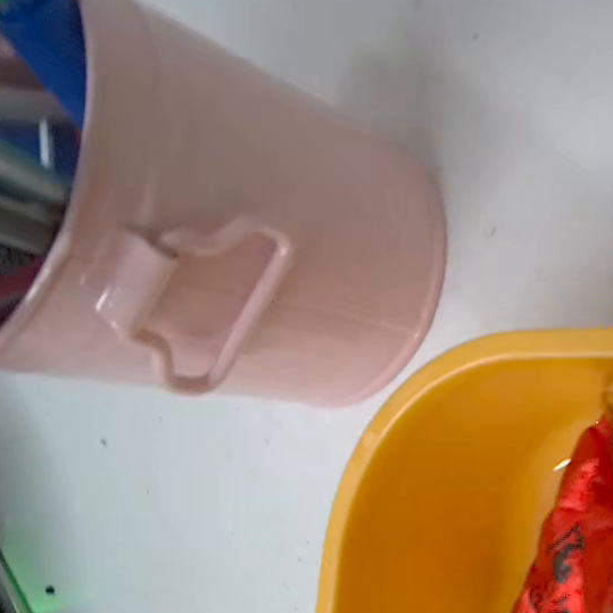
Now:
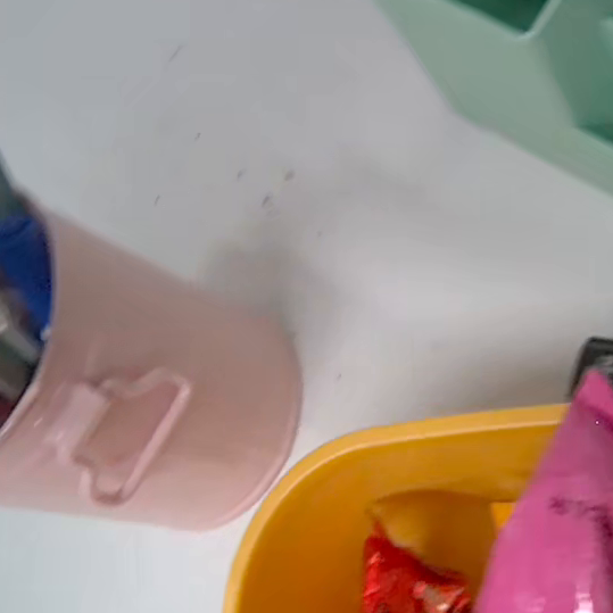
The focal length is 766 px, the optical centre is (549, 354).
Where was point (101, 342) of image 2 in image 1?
[159, 179]
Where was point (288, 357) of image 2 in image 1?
[431, 203]
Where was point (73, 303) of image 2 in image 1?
[114, 120]
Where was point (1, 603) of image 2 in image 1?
[134, 454]
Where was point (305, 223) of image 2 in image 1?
[459, 20]
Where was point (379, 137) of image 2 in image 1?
out of view
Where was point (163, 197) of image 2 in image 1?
out of view
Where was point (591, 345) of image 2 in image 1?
out of view
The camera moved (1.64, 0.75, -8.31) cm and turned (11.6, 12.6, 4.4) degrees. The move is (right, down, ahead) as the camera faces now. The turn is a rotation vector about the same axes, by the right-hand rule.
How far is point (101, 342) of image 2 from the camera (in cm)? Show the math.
In image 1: (159, 179)
Lens distortion: small, but non-square pixels can throw off triangulation
Depth: about 22.5 cm
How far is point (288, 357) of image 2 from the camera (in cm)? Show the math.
In image 1: (431, 203)
Lens distortion: small, but non-square pixels can throw off triangulation
Depth: about 31.2 cm
